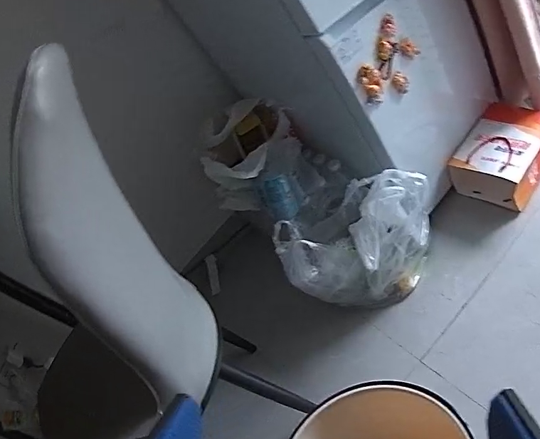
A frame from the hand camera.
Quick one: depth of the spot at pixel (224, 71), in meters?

About 1.205 meters

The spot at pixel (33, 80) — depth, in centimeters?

About 41.5 centimeters

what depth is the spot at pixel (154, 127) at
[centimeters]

About 119.2 centimeters

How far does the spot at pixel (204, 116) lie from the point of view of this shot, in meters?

About 1.254 meters

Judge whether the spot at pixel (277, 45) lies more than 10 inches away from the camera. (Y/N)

Y

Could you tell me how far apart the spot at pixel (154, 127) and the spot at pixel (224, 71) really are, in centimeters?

About 25.1 centimeters

